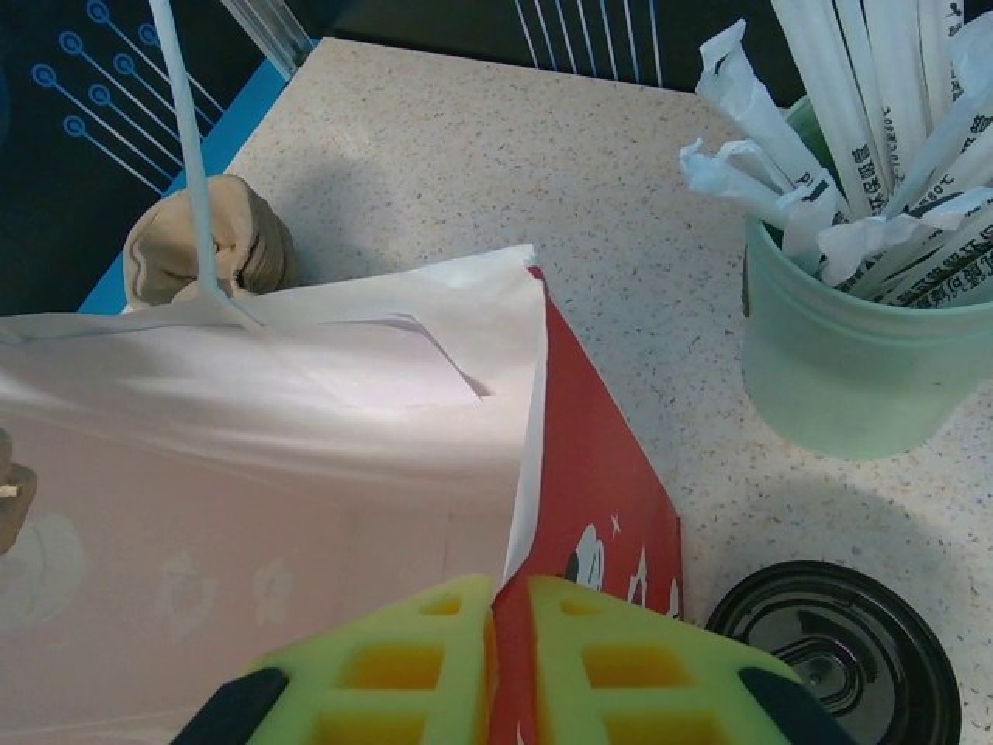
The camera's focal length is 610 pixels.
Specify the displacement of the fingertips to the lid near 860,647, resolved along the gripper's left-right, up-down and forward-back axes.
5.7 inches right, 5.3 inches down and 4.1 inches forward to get there.

